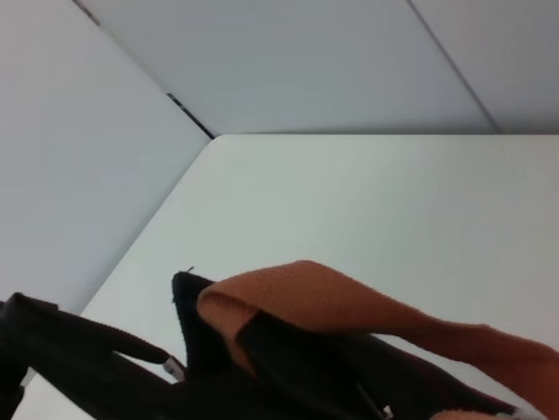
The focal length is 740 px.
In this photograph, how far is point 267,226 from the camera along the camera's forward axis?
2.310 feet

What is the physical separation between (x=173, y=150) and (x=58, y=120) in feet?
0.478

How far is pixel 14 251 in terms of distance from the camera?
2.548 feet

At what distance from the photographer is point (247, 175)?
793 millimetres

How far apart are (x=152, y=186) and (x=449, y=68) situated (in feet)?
1.390

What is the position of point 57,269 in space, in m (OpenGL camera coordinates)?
(-0.242, -0.065, -0.809)

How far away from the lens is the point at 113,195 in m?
0.841

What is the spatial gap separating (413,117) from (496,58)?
0.447ft

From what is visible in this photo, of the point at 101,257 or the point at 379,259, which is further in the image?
the point at 101,257

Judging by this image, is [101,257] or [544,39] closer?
[544,39]

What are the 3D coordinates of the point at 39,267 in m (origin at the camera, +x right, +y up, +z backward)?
(-0.257, -0.061, -0.796)

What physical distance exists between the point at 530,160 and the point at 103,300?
1.577 feet

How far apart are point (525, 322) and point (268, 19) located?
1.071 ft

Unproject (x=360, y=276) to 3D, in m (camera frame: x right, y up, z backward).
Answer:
(0.062, -0.052, -0.574)

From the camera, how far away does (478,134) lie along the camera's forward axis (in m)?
0.612

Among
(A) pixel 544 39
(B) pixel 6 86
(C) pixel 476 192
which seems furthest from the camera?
(B) pixel 6 86

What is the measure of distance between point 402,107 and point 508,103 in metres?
0.108

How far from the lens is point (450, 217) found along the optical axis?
0.554m

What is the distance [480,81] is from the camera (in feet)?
1.777

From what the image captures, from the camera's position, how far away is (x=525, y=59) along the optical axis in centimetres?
49.7

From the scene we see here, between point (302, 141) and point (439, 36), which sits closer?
point (439, 36)

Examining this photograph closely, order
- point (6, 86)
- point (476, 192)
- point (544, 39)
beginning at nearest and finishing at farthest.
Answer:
point (544, 39) < point (476, 192) < point (6, 86)

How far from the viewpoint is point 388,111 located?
652mm
